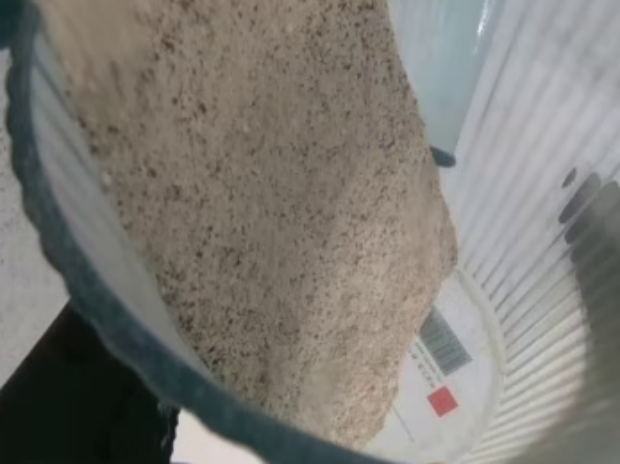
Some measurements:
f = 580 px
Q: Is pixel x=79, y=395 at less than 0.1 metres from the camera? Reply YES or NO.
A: YES
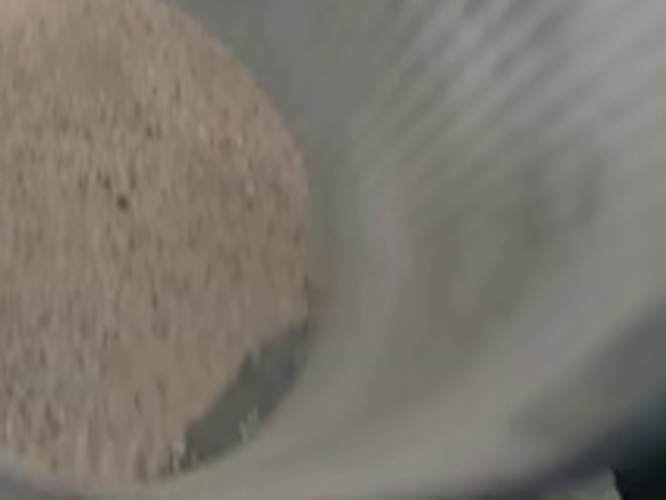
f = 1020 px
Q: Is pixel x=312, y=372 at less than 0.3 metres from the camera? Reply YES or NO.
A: YES
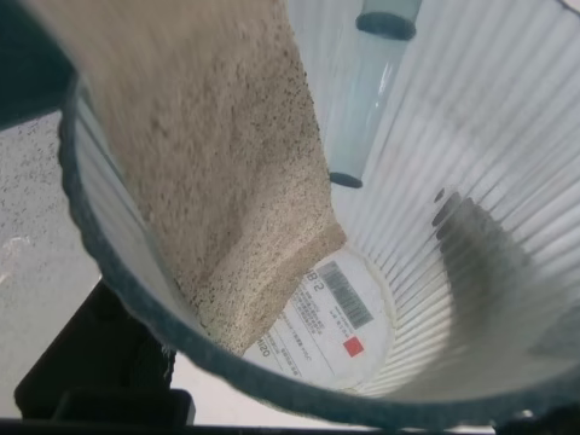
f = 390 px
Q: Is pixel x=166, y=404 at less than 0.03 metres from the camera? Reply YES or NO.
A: NO
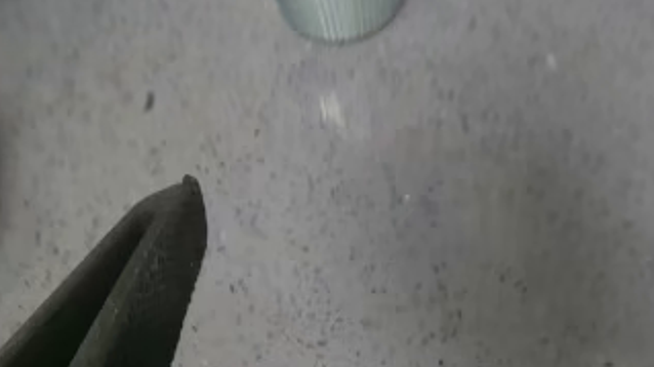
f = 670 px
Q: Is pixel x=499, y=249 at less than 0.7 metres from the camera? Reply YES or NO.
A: YES
